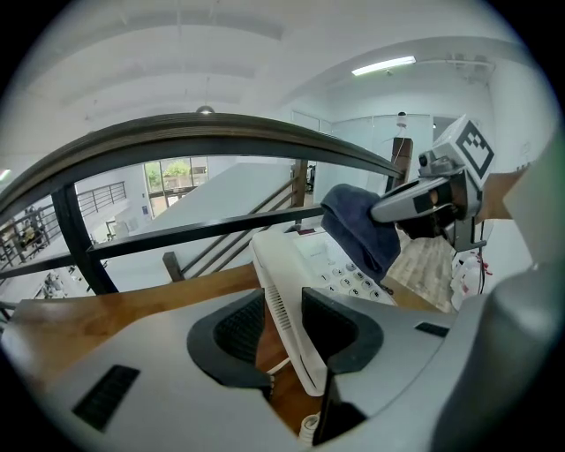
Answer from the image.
am i right that the spot at pixel (231, 172) is further from camera than the spot at pixel (365, 144)
Answer in JSON.
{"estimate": false}
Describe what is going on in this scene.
A gripper with black fingers is positioned at the handset of a white telephone on a wooden surface, while a second gripper holds a dark blue cloth over the phone's keypad. Behind them are a dark railing and a staircase in a bright, white-walled interior. A window with greenery outside can be seen in the background.
Camera-to-spot at pixel (258, 209) range? Give it in meters. Round it. Answer in JSON.
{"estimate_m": 2.1}
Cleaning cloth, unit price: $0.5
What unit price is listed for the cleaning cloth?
$0.5
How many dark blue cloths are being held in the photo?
Just one.
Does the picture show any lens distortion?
Yes, it has a strong fisheye look, with straight lines bowed and the corners dark.
Compare the depth of the spot at pixel (267, 112) and the dark curved railing at (221, 132); which is closer to the camera? Answer in JSON.
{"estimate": "dark curved railing at (221, 132)"}
From the camera, how far is the spot at pixel (367, 183)? Give it in meters. Round it. Answer in JSON.
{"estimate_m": 3.2}
